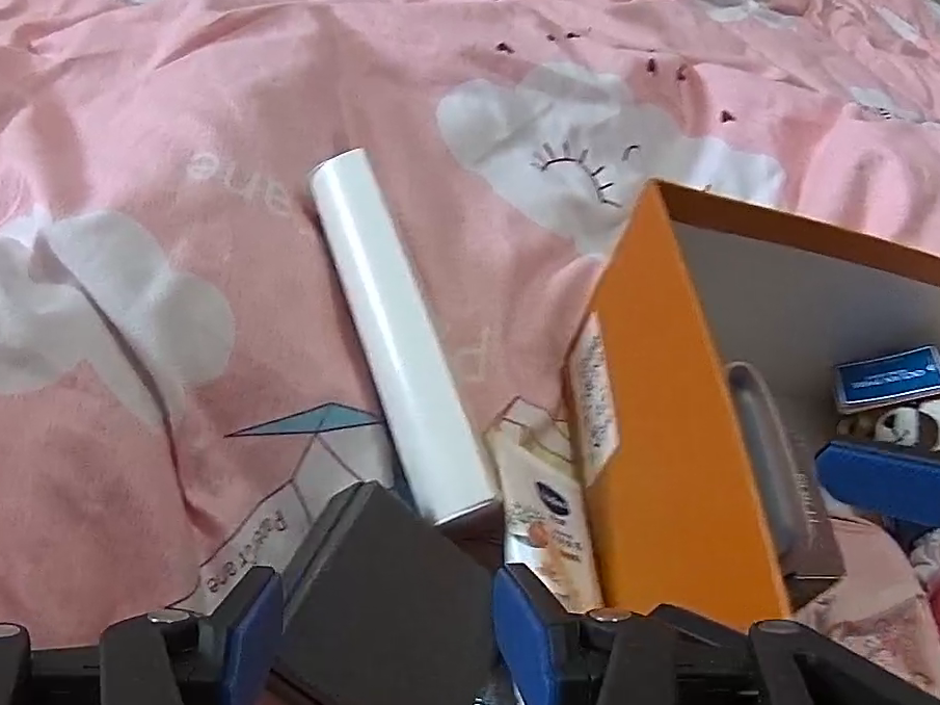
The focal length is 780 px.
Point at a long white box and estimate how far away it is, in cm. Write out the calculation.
Location: (400, 339)
Endpoints: (367, 364), (438, 336)
Size in pixels = √((438 − 367)² + (364 − 336)²) = 76 px
Actual size ≈ 2.9 cm
Distance = focal length × actual size / size in pixels = 780 × 2.9 / 76 = 29.8 cm
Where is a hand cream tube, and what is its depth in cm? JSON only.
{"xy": [549, 525], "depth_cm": 28.2}
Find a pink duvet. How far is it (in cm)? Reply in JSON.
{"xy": [26, 120], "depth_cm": 33.0}
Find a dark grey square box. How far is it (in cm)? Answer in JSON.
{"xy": [378, 629], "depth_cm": 23.8}
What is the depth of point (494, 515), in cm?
26.8
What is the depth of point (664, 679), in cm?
8.7
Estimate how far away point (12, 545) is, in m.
0.198
